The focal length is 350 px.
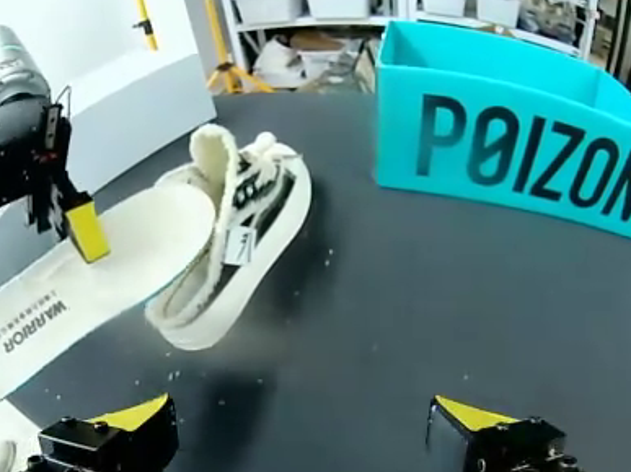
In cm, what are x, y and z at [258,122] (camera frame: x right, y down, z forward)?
(-9.7, -19.9, 57.3)

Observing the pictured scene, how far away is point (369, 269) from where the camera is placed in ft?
1.077

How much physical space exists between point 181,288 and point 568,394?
0.353 meters

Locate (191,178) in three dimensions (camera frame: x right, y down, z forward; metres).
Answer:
(-0.119, -0.059, 0.318)

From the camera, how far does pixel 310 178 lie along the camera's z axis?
44.1cm

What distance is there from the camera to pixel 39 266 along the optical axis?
180 mm

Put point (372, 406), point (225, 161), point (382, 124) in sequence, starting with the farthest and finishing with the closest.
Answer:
point (382, 124)
point (225, 161)
point (372, 406)

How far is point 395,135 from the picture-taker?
360 millimetres

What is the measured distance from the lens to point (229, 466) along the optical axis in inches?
8.21

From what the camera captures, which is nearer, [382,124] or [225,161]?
[225,161]

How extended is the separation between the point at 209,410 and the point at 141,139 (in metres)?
0.465

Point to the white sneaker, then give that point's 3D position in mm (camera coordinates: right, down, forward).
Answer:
(240, 223), at (-64, -11, 290)

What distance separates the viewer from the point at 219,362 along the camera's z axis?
272 millimetres

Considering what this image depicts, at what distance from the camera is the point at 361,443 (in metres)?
0.216

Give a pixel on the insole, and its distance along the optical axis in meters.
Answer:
(44, 313), 0.161 meters

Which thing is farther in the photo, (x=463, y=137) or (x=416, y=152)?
(x=416, y=152)

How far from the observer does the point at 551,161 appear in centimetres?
31.3

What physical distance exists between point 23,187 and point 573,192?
55.4 centimetres

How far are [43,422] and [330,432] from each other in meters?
0.291
